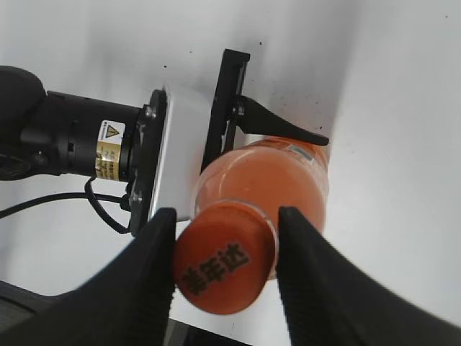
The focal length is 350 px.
**Could you work out how far sideways the hand needs to shift to line up with the cap at <223, 267> (mm)? Roughly is fine. Just the number. Use signs: + is right.**
-2

